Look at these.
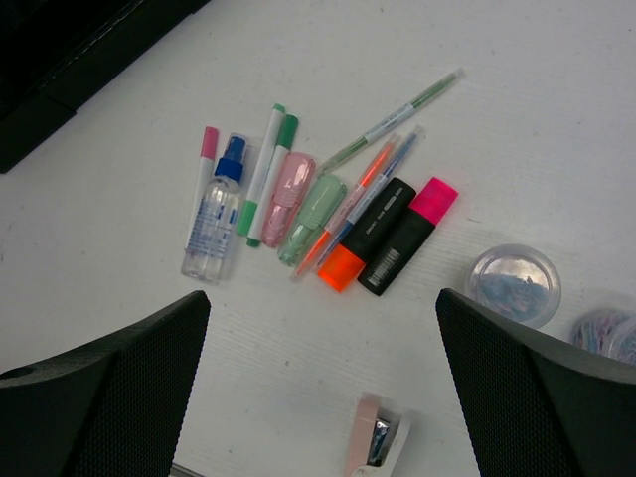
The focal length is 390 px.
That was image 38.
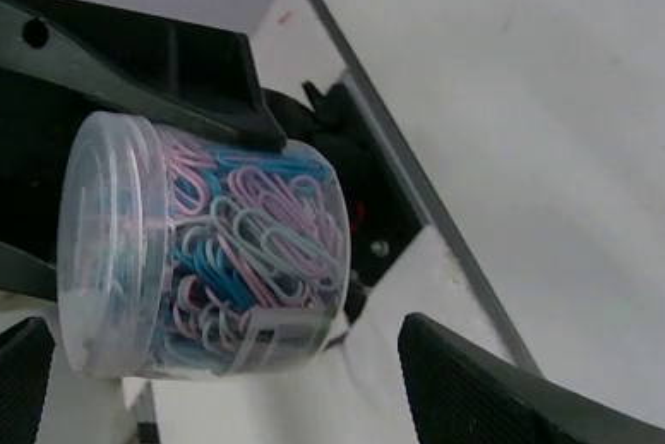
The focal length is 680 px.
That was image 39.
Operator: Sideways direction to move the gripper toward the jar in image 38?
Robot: right
